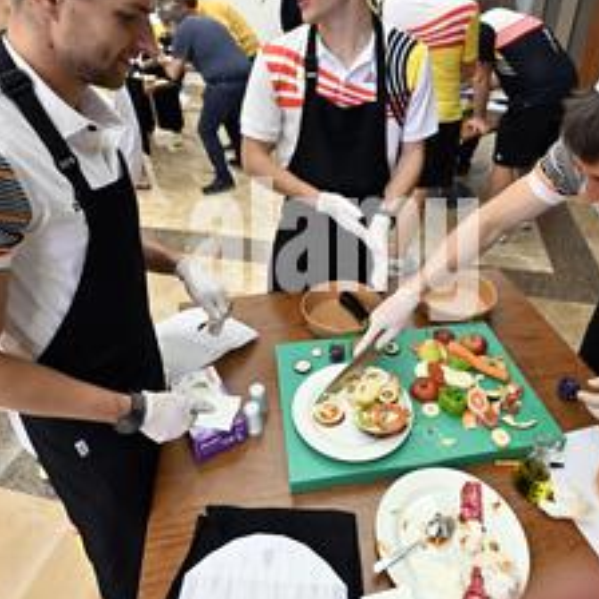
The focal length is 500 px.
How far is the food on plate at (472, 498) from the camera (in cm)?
88.5
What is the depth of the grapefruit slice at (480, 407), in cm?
106.0
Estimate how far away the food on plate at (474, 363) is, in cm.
116.4
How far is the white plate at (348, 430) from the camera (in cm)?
100.1
